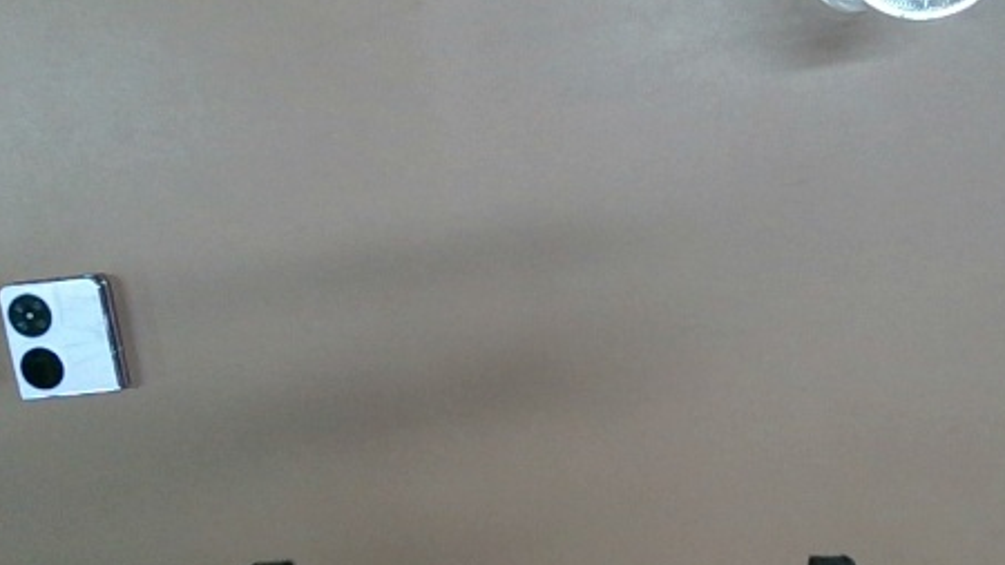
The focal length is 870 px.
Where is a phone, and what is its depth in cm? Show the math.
Location: (61, 322)
Endpoints: (52, 280), (75, 394)
Size in pixels = √((75 − 52)² + (394 − 280)²) = 116 px
Actual size ≈ 8.4 cm
Distance from the camera = focal length × actual size ÷ size in pixels = 870 × 8.4 ÷ 116 = 63.0 cm
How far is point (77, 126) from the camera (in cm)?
60.5
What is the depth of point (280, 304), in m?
0.626
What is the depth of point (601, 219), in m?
0.610
